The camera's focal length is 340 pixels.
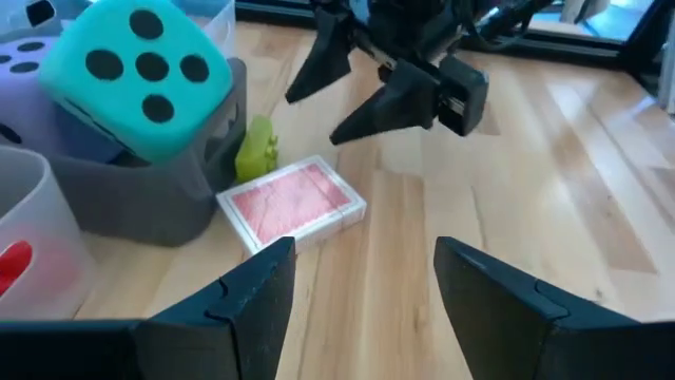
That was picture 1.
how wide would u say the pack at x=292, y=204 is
9.0 centimetres

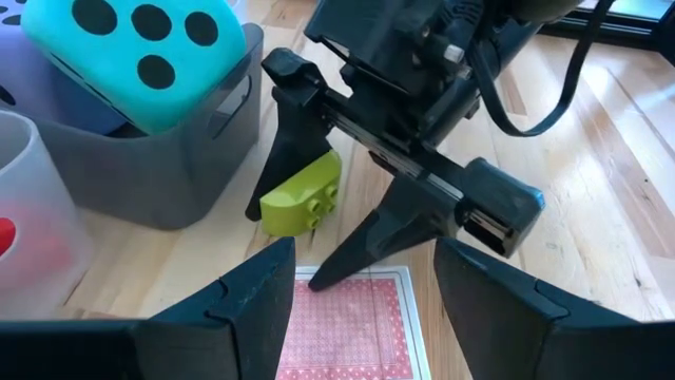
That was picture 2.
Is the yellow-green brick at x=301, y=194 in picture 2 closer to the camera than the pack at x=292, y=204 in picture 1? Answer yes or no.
yes

